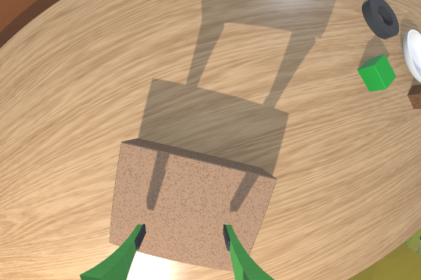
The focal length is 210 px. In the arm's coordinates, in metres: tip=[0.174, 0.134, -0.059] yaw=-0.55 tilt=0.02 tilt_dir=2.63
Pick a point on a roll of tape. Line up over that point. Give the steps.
Roll of tape: pixel (375, 19)
Where the gripper would land: (184, 222)
Gap right in the image ≈ 0.237 m
Gap up in the image ≈ 0.232 m
Image right, in the arm's axes = (cos(yaw), sin(yaw)) = (cos(-0.55), sin(-0.55)) = (0.853, -0.523)
Image up, in the arm's axes = (-sin(yaw), cos(yaw)) = (0.523, 0.853)
Move = gap right × image right + gap up × image up = 0.237 × (0.853, -0.523) + 0.232 × (0.523, 0.853) = (0.323, 0.074) m
New position = tip + move = (0.174, 0.134) + (0.323, 0.074) = (0.497, 0.208) m
Length of the move = √(0.323² + 0.074²) = 0.331 m
Lined up before moving (within 0.02 m)? 0.331 ≥ 0.02, so no
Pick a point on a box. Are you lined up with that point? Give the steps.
Box: pixel (187, 202)
Where the gripper would land: (184, 222)
Gap right in the image ≈ 0.002 m
Gap up in the image ≈ 0.019 m
Image right, in the arm's axes = (cos(yaw), sin(yaw)) = (cos(-0.55), sin(-0.55)) = (0.853, -0.523)
Image up, in the arm's axes = (-sin(yaw), cos(yaw)) = (0.523, 0.853)
Move = gap right × image right + gap up × image up = 0.002 × (0.853, -0.523) + 0.019 × (0.523, 0.853) = (0.012, 0.015) m
New position = tip + move = (0.174, 0.134) + (0.012, 0.015) = (0.186, 0.149) m
Length of the move = √(0.012² + 0.015²) = 0.019 m
Lined up (within 0.02 m)? 0.019 < 0.02, so yes
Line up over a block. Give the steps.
Block: pixel (377, 73)
Where the gripper would land: (184, 222)
Gap right in the image ≈ 0.209 m
Gap up in the image ≈ 0.149 m
Image right, in the arm's axes = (cos(yaw), sin(yaw)) = (cos(-0.55), sin(-0.55)) = (0.853, -0.523)
Image up, in the arm's axes = (-sin(yaw), cos(yaw)) = (0.523, 0.853)
Move = gap right × image right + gap up × image up = 0.209 × (0.853, -0.523) + 0.149 × (0.523, 0.853) = (0.256, 0.018) m
New position = tip + move = (0.174, 0.134) + (0.256, 0.018) = (0.430, 0.152) m
Length of the move = √(0.256² + 0.018²) = 0.257 m
Lined up before moving (within 0.02 m)? 0.257 ≥ 0.02, so no
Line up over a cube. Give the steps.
Cube: pixel (419, 96)
Where the gripper would land: (184, 222)
Gap right in the image ≈ 0.317 m
Gap up in the image ≈ 0.143 m
Image right, in the arm's axes = (cos(yaw), sin(yaw)) = (cos(-0.55), sin(-0.55)) = (0.853, -0.523)
Image up, in the arm's axes = (-sin(yaw), cos(yaw)) = (0.523, 0.853)
Move = gap right × image right + gap up × image up = 0.317 × (0.853, -0.523) + 0.143 × (0.523, 0.853) = (0.345, -0.044) m
New position = tip + move = (0.174, 0.134) + (0.345, -0.044) = (0.519, 0.090) m
Length of the move = √(0.345² + (-0.044)²) = 0.348 m
Lined up before moving (within 0.02 m)? 0.348 ≥ 0.02, so no
